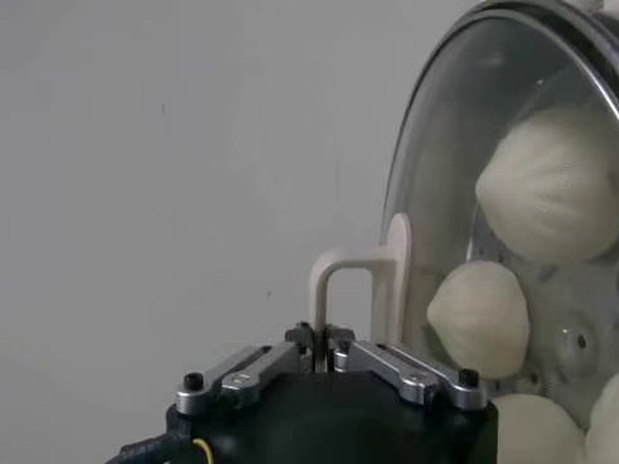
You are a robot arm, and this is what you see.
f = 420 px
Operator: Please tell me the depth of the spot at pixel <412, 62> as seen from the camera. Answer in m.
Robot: 0.521 m.
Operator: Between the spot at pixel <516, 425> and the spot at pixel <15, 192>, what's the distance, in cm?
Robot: 59.1 cm.
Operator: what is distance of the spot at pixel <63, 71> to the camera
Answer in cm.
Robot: 49.8 cm.
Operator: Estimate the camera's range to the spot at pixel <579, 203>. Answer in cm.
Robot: 20.4 cm.
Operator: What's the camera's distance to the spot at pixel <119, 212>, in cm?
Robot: 51.8 cm.
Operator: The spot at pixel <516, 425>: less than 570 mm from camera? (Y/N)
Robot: Y.
